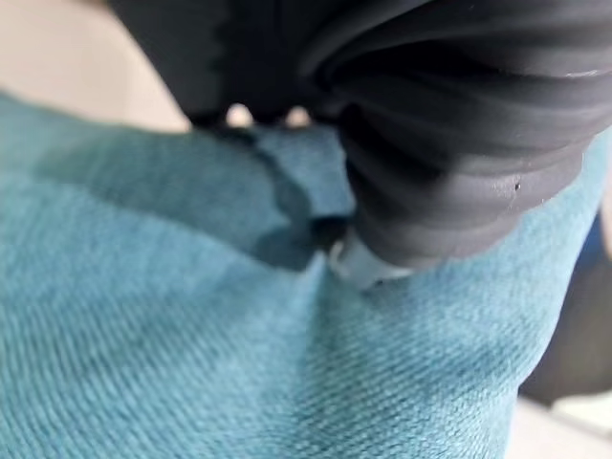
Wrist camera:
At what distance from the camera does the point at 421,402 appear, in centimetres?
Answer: About 7.7 centimetres.
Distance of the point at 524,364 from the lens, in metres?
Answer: About 0.082 metres.
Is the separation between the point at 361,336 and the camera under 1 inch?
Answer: No.
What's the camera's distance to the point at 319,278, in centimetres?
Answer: About 9.0 centimetres.
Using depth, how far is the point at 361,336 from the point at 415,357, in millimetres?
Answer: About 15 millimetres.
